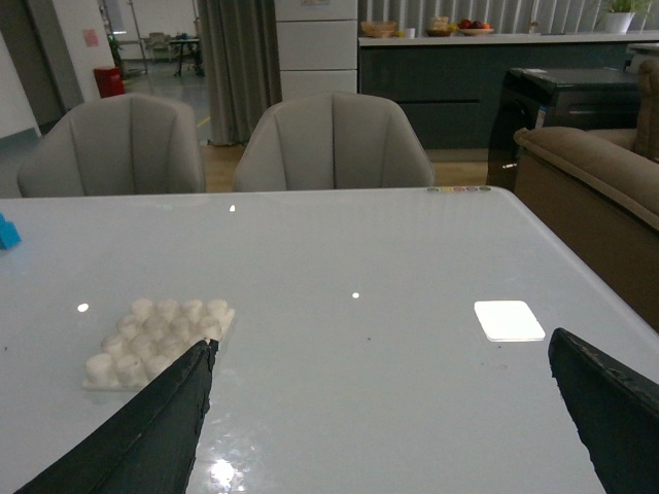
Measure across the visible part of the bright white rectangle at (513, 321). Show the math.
True span ≈ 7.3 cm
Endpoints: (480, 321), (538, 321)
Apparent span = 538 - 480 = 58 px
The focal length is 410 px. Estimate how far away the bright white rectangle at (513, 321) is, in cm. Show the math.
Distance = focal length · true span / apparent span = 410 · 7.3 / 58 = 51.6 cm
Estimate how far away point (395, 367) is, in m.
0.45
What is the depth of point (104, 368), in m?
0.42
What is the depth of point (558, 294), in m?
0.56
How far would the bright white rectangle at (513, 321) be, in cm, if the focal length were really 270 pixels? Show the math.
Distance = focal length · true span / apparent span = 270 · 7.3 / 58 = 34.0 cm
